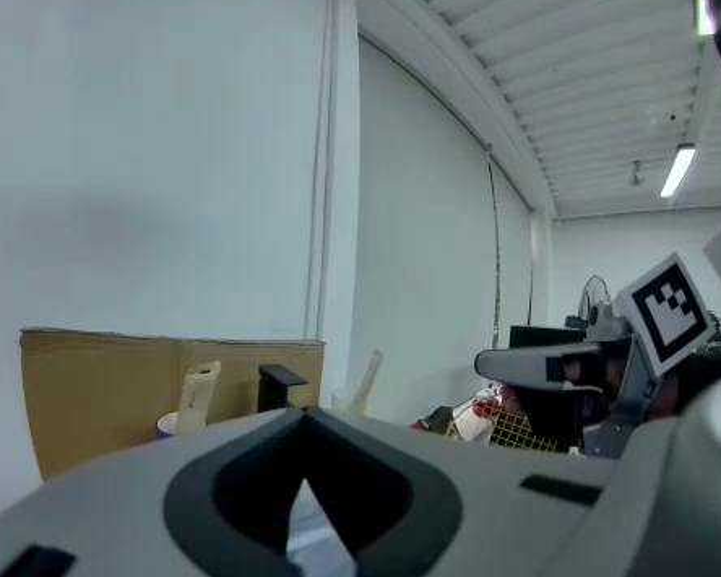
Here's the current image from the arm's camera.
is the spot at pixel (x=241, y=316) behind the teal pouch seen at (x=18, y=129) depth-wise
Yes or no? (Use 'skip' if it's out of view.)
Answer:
skip
Between the spot at pixel (x=78, y=308) and the spot at pixel (x=416, y=290), which is further from where the shot was taken?
Answer:
the spot at pixel (x=416, y=290)
